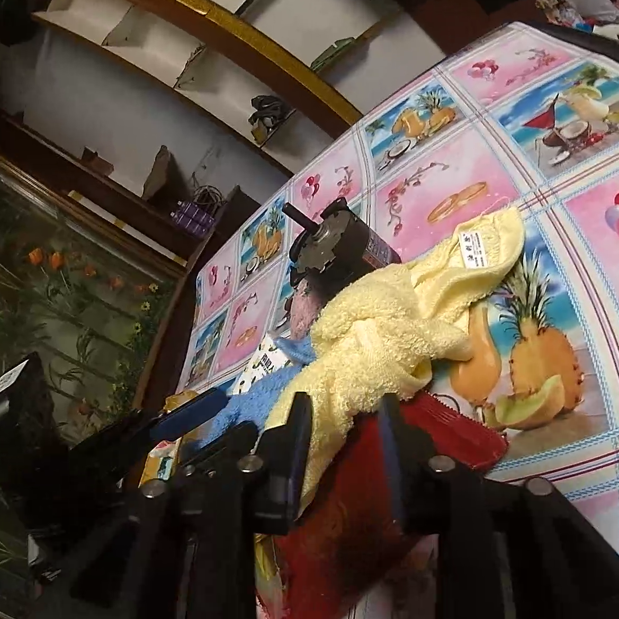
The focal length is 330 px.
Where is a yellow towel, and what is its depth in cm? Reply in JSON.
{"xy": [376, 337], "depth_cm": 14.6}
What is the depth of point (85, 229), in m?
1.109
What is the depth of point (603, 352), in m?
0.105
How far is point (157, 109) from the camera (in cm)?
122.8
